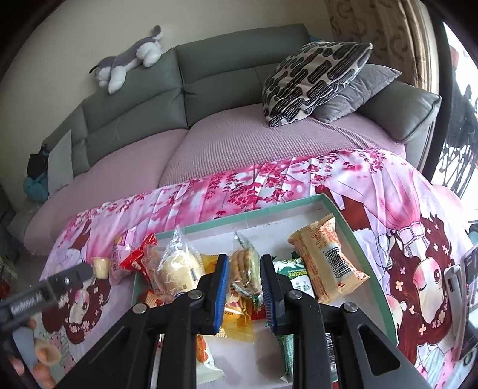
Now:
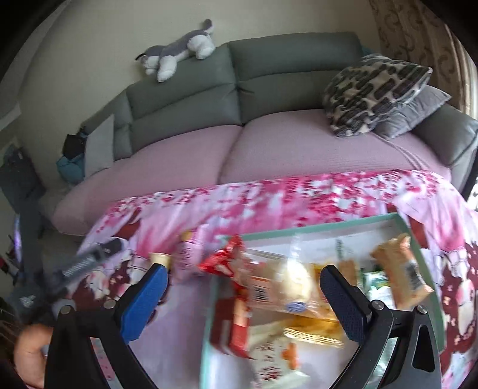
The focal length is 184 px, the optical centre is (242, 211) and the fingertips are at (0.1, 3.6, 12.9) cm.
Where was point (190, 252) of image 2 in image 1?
[119, 253]
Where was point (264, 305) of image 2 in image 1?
[162, 296]
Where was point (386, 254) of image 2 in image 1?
[302, 239]
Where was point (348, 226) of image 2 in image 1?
[264, 214]
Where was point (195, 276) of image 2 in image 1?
[125, 275]
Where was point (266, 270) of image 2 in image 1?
[159, 263]
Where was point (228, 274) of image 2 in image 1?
[140, 270]
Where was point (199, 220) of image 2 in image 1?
[133, 224]
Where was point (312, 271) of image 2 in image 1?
[205, 262]
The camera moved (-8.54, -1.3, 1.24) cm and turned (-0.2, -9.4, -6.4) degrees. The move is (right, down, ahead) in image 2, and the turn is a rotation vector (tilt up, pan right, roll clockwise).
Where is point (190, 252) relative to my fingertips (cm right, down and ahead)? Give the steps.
Same point in image 1: (119, 253)
Lens distortion: too large to triangulate
Estimated depth ≈ 26.5 cm
Right of the camera ≈ -7.9 cm
Down from the camera ≈ 6.2 cm
From the fingertips = (right, down, depth) - fingertips = (-7.9, 6.2, 26.5) - (0.1, 3.6, 12.9) = (-8.0, 2.6, 13.6) cm
Is that point where the fingertips would close? no
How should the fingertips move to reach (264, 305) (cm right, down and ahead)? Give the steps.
Same point in image 1: (162, 296)
Lens distortion: too large to triangulate
Estimated depth ≈ 16.1 cm
Right of the camera ≈ 2.1 cm
Down from the camera ≈ 9.1 cm
From the fingertips = (right, down, depth) - fingertips = (2.1, 9.1, 16.1) - (0.1, 3.6, 12.9) = (2.0, 5.5, 3.2) cm
Is that point where the fingertips would close? no
